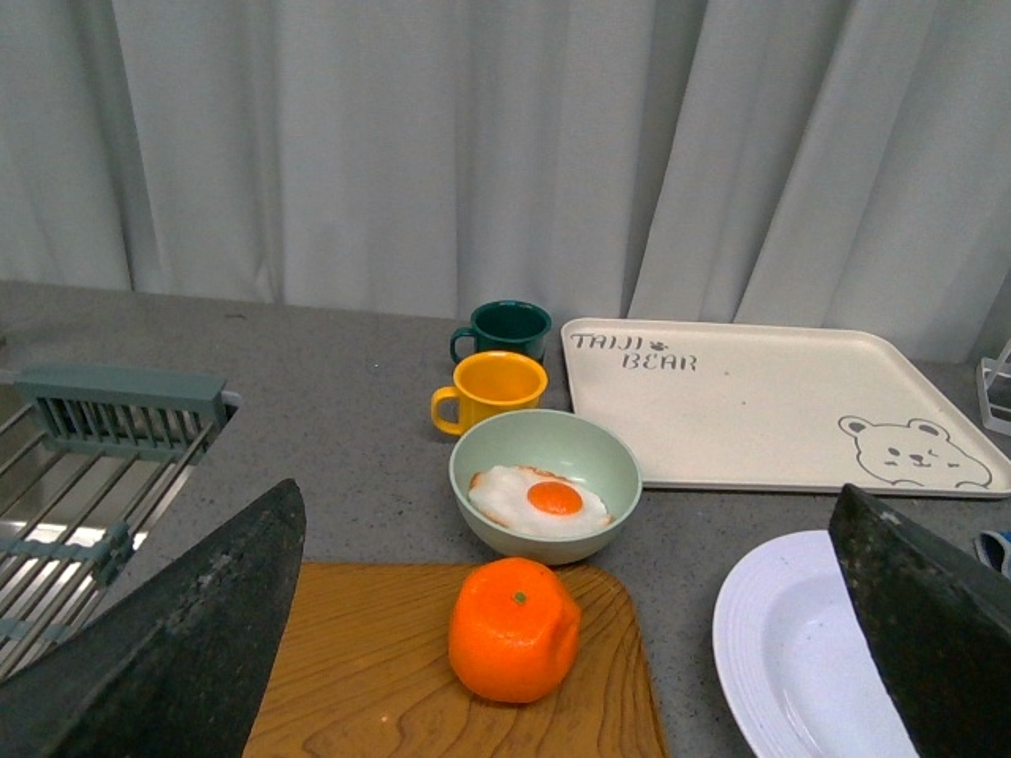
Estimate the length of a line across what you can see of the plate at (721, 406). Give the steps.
Physical size ≈ 38.5 cm
Opposite edges: (572, 400), (965, 417)
Apparent size = sqrt((965 - 572)^2 + (417 - 400)^2) = 393 px
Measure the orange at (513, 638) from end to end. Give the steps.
Physical size ≈ 7.4 cm
Opposite edges: (507, 702), (521, 557)
Apparent size = sqrt((521 - 507)^2 + (702 - 557)^2) = 146 px
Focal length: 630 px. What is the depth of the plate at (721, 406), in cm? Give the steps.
Distance from the camera = focal length * physical size / apparent size = 630 * 38.5 / 393 = 61.7 cm
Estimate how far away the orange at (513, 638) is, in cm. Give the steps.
Distance from the camera = focal length * physical size / apparent size = 630 * 7.4 / 146 = 31.9 cm
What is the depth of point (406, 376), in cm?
63.2
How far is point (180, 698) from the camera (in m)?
0.068
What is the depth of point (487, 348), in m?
0.570
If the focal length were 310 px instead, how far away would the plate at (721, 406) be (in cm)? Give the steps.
Distance from the camera = focal length * physical size / apparent size = 310 * 38.5 / 393 = 30.4 cm
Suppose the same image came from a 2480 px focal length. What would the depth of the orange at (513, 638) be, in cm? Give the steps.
Distance from the camera = focal length * physical size / apparent size = 2480 * 7.4 / 146 = 125.7 cm
